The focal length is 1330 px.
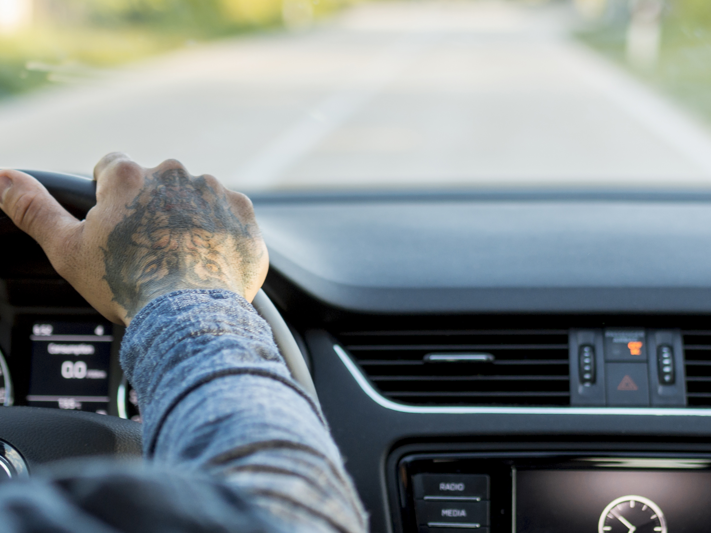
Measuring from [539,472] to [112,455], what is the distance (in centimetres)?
89

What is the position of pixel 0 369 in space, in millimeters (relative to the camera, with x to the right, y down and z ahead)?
(-699, 203, 2612)

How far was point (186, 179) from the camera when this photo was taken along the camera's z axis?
1.75m

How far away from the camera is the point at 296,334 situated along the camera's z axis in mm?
2701

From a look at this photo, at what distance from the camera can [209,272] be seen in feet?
5.16

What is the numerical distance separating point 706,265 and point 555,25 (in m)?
4.89

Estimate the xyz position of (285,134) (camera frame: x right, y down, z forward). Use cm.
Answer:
(-31, -58, 586)

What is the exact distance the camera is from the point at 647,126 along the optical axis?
9206mm

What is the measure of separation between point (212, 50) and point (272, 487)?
4.55m

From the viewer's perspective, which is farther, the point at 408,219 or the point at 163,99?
the point at 163,99

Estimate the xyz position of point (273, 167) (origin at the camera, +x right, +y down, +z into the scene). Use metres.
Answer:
(-0.33, -0.40, 5.41)

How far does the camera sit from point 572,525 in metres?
2.61

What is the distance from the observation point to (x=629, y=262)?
2.82 m

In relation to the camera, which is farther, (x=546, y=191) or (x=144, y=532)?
(x=546, y=191)

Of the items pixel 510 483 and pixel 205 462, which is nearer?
pixel 205 462

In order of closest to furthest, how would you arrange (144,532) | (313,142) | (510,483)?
1. (144,532)
2. (510,483)
3. (313,142)

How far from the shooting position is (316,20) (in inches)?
200

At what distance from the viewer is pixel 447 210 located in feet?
11.2

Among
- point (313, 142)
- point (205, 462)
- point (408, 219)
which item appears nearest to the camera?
point (205, 462)

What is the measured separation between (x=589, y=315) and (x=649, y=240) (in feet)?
1.32

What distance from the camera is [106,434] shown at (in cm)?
220

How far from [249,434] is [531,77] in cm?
865

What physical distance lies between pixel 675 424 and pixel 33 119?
4.15 metres
